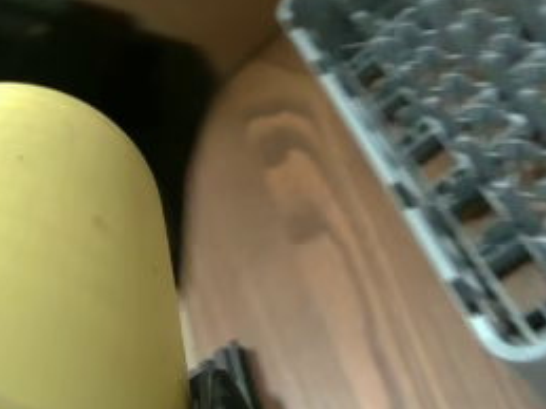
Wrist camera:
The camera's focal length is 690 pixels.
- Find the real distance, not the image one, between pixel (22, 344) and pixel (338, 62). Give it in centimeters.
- ~68 cm
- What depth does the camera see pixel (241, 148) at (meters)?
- Somewhere near 0.83 m.
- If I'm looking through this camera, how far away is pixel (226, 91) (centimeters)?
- 91 cm from the camera.
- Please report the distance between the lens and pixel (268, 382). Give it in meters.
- 0.62 m, roughly.
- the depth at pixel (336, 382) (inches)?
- I'd say 23 in.
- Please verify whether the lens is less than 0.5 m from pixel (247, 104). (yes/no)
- no
